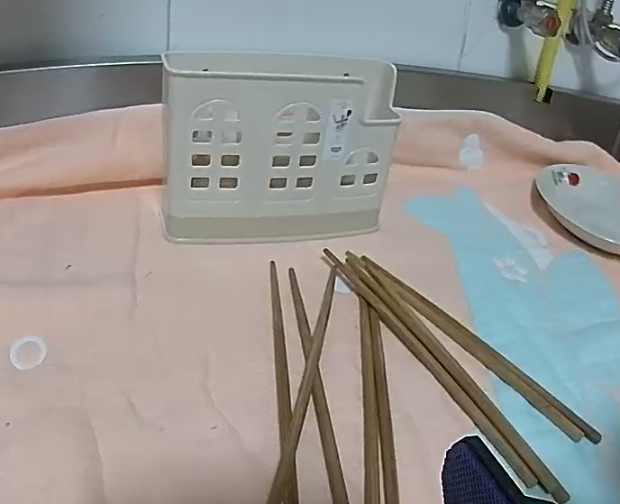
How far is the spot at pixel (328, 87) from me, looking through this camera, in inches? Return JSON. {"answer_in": 15.7}
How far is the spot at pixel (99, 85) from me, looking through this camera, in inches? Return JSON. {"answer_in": 18.5}
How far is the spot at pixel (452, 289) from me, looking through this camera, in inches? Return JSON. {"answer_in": 17.5}
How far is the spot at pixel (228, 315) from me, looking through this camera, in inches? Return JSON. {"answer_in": 14.8}
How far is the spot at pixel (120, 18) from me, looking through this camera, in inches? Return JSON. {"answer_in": 18.3}
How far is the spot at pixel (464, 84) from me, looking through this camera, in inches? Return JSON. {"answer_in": 23.6}
